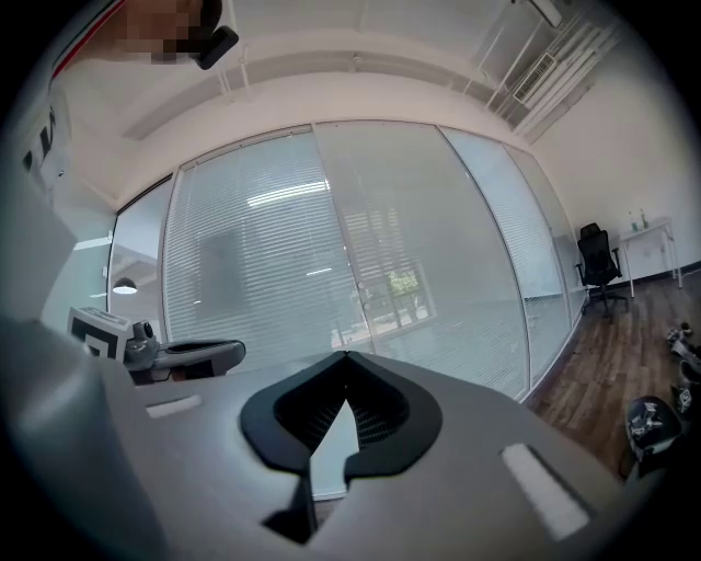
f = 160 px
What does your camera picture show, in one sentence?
It shows a wide fisheye view of an office-like room with glass partitions and blinds, seen from behind a grey gripper with black fingers.
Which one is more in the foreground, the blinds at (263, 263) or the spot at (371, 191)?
the blinds at (263, 263)
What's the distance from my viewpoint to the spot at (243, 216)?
69.1 centimeters
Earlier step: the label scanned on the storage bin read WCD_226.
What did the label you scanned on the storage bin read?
WCD_226
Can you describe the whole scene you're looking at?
I see a bright room with a long glass partition wall fitted with blinds, and a dark wood-look floor. A black office chair stands beside a small white table on the right, with pipes and ducts along the ceiling. My grey gripper with black fingers fills the lower part of the view, and part of a person shows at the top left.
